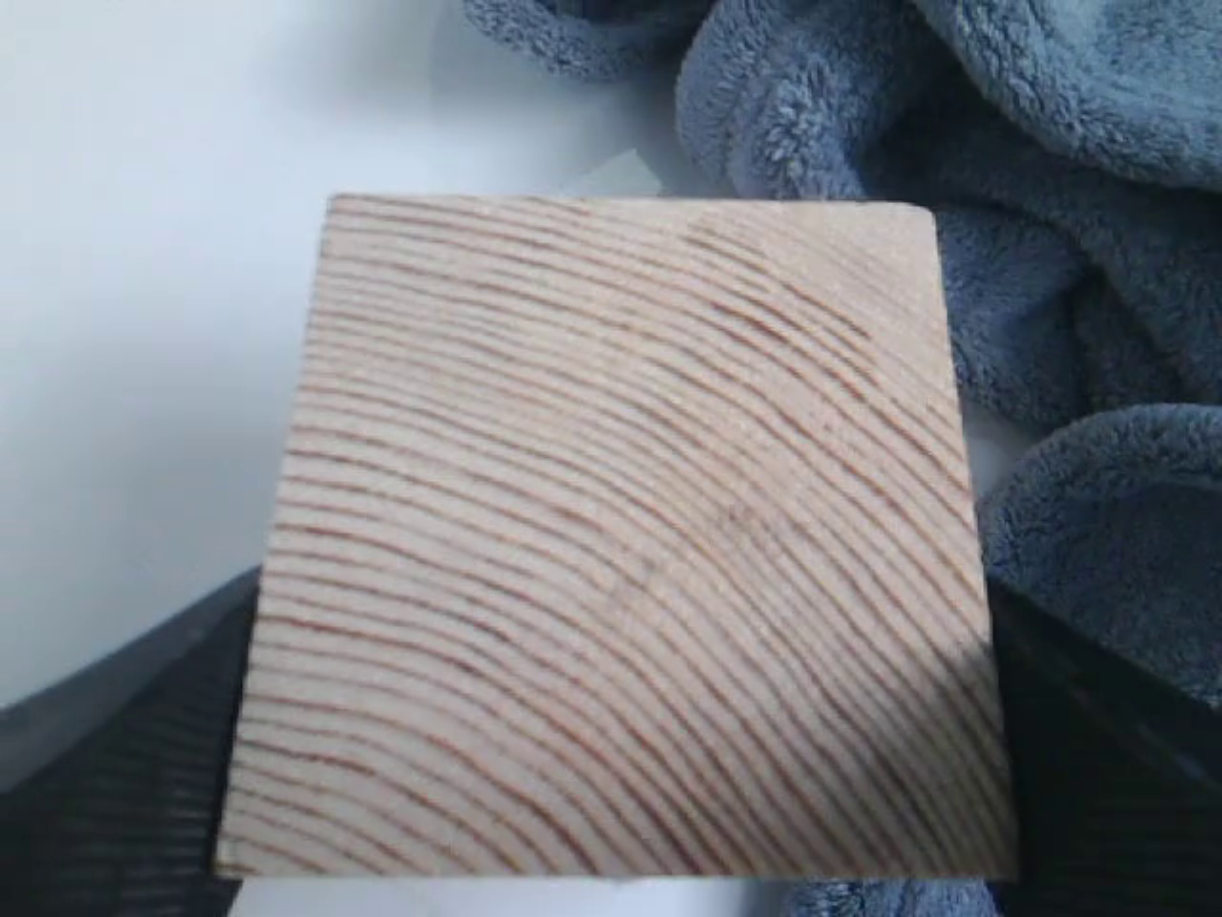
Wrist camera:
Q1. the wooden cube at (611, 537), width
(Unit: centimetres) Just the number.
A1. 6.9

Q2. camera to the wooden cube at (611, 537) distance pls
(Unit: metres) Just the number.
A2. 0.091

